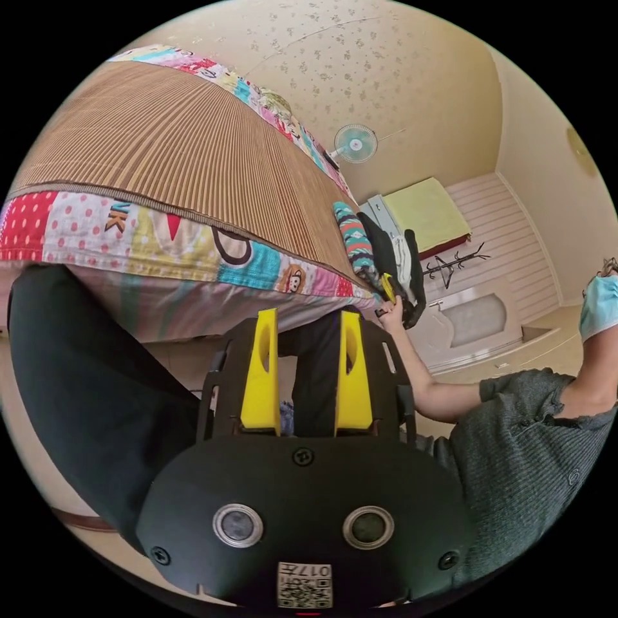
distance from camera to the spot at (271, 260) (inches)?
13.9 in from the camera.
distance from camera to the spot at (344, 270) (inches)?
26.4 in from the camera.
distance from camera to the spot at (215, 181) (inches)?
10.5 in from the camera.
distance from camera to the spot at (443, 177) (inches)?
74.2 in from the camera.
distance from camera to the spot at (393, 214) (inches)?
88.4 in from the camera.
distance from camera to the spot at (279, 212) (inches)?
16.6 in from the camera.
